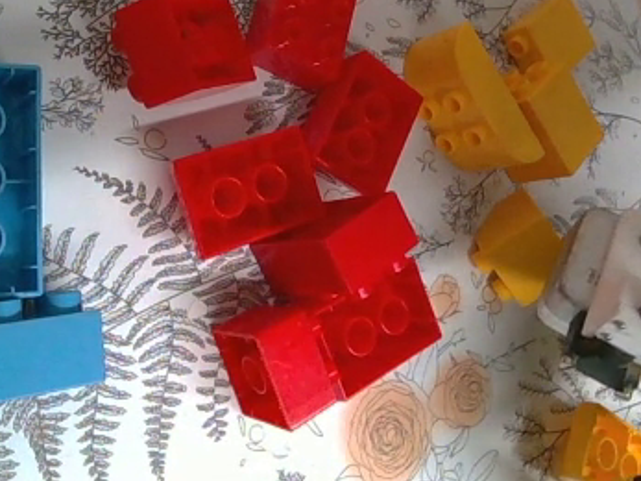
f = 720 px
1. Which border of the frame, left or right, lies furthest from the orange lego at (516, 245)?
left
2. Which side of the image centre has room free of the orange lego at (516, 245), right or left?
left
